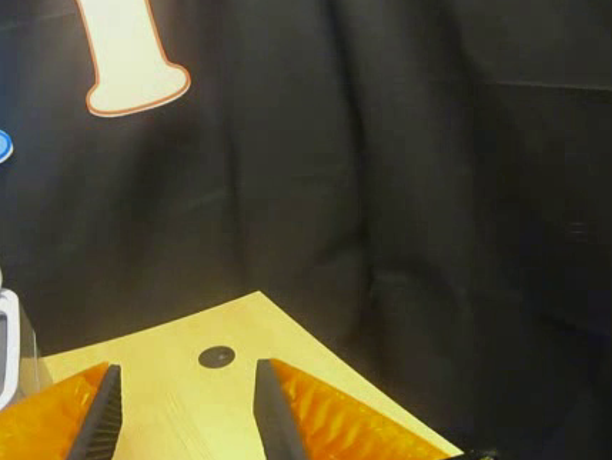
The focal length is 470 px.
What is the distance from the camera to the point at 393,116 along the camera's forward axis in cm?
76.3

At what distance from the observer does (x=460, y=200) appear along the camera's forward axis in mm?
754

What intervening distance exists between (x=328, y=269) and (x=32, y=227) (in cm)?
55.3

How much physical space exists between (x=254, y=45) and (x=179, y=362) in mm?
585

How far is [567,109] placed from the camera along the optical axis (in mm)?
580

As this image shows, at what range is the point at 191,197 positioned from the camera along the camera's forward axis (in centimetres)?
72.3

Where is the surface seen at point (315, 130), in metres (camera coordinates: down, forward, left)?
(-0.195, 0.794, -0.021)

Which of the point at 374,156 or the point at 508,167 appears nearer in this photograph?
the point at 508,167

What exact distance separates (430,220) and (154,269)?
48.1cm

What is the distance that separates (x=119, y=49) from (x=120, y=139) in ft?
0.501

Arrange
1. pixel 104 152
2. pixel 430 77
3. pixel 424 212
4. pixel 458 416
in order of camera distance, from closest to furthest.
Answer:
pixel 104 152, pixel 430 77, pixel 424 212, pixel 458 416

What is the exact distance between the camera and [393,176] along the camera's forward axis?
2.664 feet

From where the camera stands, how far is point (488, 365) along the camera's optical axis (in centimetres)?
82.8

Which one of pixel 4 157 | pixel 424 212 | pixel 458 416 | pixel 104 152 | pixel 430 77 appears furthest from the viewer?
pixel 458 416

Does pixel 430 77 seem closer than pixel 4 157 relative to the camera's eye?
No

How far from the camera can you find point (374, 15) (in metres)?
0.698

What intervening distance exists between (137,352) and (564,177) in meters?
0.728

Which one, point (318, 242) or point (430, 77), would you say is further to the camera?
point (318, 242)

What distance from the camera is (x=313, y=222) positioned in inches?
33.48

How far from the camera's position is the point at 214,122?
0.711 meters

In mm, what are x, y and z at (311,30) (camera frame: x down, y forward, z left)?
(-388, 736, -25)

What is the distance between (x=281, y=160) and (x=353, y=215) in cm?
19.6

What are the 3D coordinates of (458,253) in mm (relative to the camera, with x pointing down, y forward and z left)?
(53, 793, -275)
